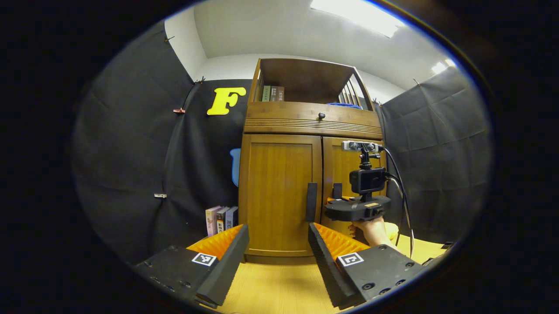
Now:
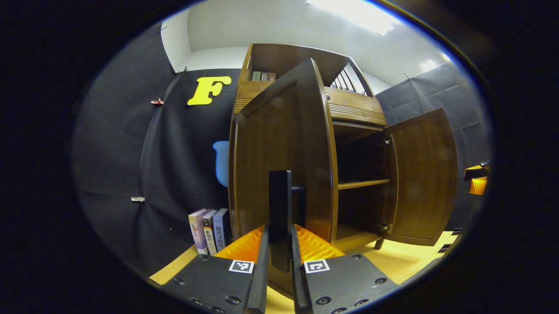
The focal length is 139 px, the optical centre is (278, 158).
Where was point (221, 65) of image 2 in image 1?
[236, 74]
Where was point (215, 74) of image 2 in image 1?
[231, 84]
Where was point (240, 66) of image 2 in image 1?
[252, 79]
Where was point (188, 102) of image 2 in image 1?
[208, 112]
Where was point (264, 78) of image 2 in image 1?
[273, 93]
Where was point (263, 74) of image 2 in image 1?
[273, 88]
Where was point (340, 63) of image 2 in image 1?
[346, 74]
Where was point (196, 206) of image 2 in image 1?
[213, 203]
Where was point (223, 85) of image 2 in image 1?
[239, 96]
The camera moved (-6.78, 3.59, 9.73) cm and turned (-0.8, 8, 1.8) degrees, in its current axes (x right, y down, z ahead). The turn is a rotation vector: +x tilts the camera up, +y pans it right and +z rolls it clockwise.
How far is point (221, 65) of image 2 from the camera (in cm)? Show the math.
Same point in image 1: (236, 74)
Lens distortion: too large to triangulate
Depth by eye ≈ 93.1 cm
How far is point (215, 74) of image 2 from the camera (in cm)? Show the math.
Same point in image 1: (231, 84)
Lens distortion: too large to triangulate
Depth by eye ≈ 86.2 cm
